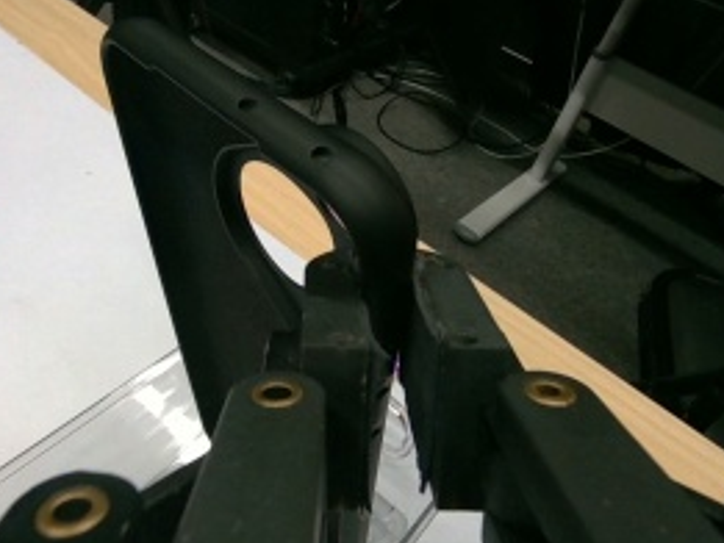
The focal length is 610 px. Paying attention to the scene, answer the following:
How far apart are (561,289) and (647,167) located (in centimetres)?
68.5

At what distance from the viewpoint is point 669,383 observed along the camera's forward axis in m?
0.67

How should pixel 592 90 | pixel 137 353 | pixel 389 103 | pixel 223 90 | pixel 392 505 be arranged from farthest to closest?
1. pixel 389 103
2. pixel 592 90
3. pixel 137 353
4. pixel 392 505
5. pixel 223 90

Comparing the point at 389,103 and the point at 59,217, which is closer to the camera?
the point at 59,217

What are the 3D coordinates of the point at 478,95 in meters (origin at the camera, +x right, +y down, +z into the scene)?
(0.347, -0.530, 1.826)

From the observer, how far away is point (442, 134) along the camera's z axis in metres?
1.78

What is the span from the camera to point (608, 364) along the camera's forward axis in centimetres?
129.3

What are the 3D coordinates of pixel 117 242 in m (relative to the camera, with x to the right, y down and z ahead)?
(-0.137, -0.016, 0.331)

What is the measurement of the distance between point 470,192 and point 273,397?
1.59 m

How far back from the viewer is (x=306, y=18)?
1.55 metres

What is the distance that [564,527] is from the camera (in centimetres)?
5.6

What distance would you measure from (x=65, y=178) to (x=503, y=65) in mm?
1670

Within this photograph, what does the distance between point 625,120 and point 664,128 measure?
0.289 ft

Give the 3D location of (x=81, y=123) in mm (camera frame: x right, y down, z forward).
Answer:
(-191, -101, 398)

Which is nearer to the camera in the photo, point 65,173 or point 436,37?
point 65,173

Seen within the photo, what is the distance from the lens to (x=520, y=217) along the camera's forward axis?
158.1cm

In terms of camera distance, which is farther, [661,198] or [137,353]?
[661,198]

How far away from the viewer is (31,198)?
33.8cm

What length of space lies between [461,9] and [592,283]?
0.89 metres

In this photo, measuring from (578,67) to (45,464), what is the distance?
164.9 cm

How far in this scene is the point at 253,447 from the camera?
0.202 feet

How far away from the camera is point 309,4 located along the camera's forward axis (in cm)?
151.8

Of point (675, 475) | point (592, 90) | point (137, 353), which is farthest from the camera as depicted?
point (592, 90)
